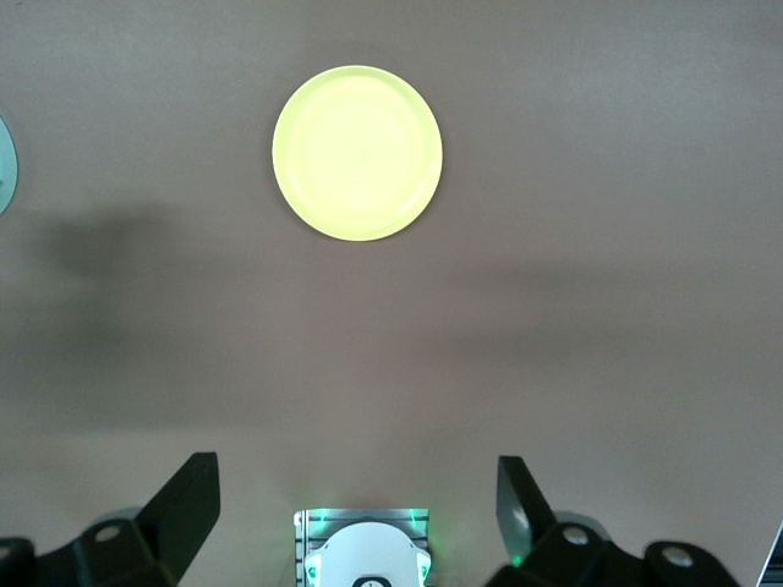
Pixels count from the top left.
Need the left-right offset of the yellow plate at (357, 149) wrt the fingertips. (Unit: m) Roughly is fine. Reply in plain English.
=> The lateral offset of the yellow plate from the gripper fingertips is 0.03 m left.
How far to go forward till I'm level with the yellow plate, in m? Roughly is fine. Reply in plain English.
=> The forward offset of the yellow plate from the gripper's fingertips along the gripper's axis is 0.38 m.
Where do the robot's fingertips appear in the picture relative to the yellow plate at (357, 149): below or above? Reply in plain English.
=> In the picture, the robot's fingertips are below the yellow plate at (357, 149).
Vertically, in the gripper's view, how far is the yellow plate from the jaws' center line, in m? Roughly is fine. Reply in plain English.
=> The vertical component of the yellow plate's offset from the gripper axis, in the wrist image, is 0.18 m up.
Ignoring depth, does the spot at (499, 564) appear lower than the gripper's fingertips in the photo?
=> Yes.
